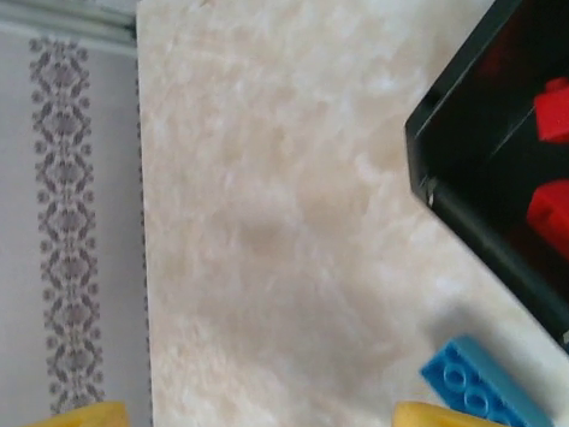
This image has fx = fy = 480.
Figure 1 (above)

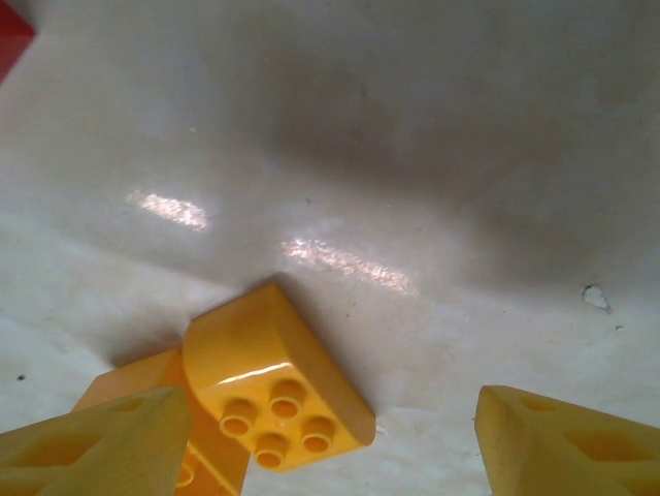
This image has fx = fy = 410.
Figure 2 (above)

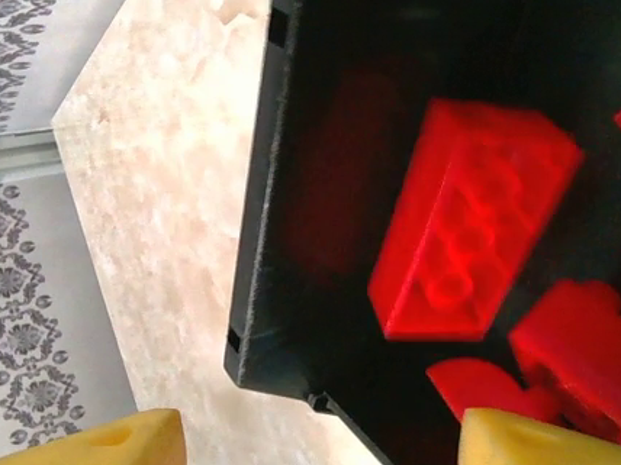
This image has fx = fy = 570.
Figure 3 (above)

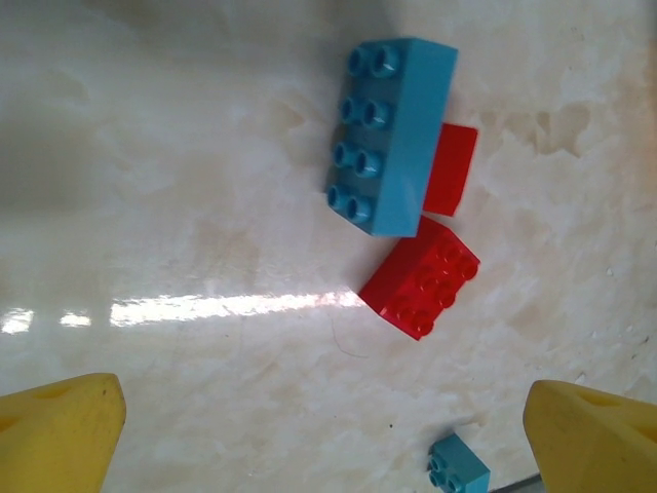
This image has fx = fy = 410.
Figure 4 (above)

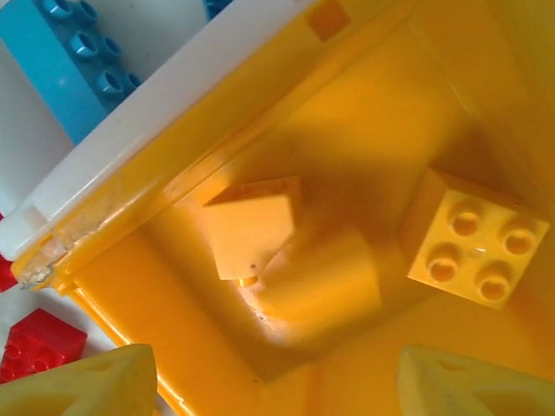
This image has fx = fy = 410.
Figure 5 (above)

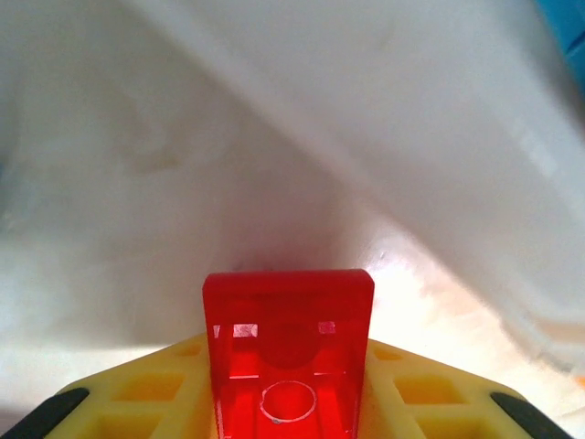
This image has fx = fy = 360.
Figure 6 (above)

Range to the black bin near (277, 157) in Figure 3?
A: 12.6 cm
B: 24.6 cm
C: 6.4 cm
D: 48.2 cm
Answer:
A
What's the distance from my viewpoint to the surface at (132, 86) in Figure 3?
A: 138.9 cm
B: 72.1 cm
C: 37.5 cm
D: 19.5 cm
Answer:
C
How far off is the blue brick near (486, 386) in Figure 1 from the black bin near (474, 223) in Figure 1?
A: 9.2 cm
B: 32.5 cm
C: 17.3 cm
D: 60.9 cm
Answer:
A
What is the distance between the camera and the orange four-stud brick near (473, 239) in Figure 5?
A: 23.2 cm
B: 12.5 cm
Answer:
B
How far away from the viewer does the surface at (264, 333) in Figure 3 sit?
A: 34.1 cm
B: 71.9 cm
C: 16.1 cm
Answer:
C
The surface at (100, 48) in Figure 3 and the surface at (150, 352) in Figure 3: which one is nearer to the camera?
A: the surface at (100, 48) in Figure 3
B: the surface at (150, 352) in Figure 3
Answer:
A
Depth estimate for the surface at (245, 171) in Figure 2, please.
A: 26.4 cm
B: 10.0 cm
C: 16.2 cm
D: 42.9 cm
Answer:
B
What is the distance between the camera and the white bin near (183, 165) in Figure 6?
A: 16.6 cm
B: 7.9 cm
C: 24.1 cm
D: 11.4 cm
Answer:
B
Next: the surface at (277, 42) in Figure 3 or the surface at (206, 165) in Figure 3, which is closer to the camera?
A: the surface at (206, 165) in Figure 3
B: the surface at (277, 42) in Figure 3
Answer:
B
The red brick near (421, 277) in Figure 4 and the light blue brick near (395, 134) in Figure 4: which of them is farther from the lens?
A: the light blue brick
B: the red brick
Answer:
B
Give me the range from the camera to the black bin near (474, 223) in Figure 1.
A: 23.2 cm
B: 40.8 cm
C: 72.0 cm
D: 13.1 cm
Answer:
A
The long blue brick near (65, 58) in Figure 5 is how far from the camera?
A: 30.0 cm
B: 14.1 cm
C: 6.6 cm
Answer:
B
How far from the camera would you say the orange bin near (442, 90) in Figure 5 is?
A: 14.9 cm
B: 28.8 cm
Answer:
A
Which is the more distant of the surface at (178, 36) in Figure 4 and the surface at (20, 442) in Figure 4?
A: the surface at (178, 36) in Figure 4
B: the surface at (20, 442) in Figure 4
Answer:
A
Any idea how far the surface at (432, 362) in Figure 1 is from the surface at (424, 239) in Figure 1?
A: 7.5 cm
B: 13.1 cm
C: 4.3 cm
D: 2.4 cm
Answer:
A
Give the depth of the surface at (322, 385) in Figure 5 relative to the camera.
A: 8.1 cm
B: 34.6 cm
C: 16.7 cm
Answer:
C
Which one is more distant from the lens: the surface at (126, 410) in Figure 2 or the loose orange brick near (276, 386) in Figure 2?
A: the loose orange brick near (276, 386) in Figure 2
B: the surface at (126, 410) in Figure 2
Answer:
A
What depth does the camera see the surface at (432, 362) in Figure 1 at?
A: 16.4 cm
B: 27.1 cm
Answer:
B
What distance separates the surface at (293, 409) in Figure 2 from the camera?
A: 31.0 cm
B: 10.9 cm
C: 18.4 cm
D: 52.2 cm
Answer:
B
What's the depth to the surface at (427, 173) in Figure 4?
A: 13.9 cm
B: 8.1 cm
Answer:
A
